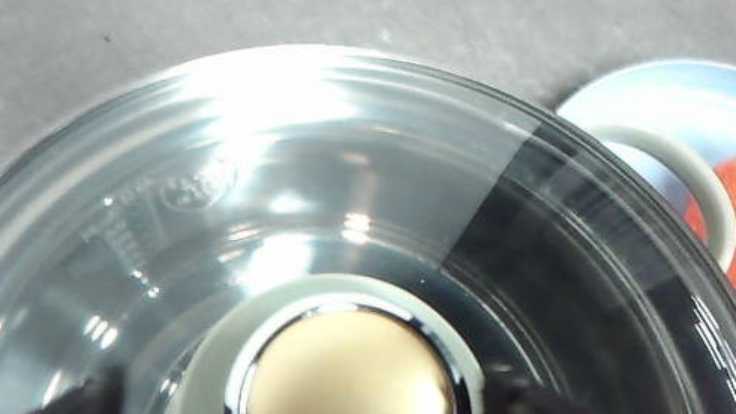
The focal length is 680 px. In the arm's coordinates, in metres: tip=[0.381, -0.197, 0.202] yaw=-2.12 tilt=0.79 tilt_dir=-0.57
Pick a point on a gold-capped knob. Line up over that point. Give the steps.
Gold-capped knob: pixel (344, 411)
Where the gripper would land: (306, 384)
Offset right in the picture ≈ 0.007 m
Offset up in the picture ≈ -0.006 m
Picture right, in the arm's axes = (cos(yaw), sin(yaw)) = (cos(-2.12), sin(-2.12)) = (-0.522, -0.853)
Picture up, in the arm's axes = (-sin(yaw), cos(yaw)) = (0.853, -0.522)
Move = offset right × picture right + offset up × picture up = 0.007 × (-0.522, -0.853) + (-0.006) × (0.853, -0.522) = (-0.009, -0.003) m
Target = tip + move = (0.381, -0.197) + (-0.009, -0.003) = (0.372, -0.200) m
Distance to move = √((-0.009)² + (-0.003)²) = 0.009 m
Lined up to begin with (within 0.02 m)? 0.009 < 0.02, so yes
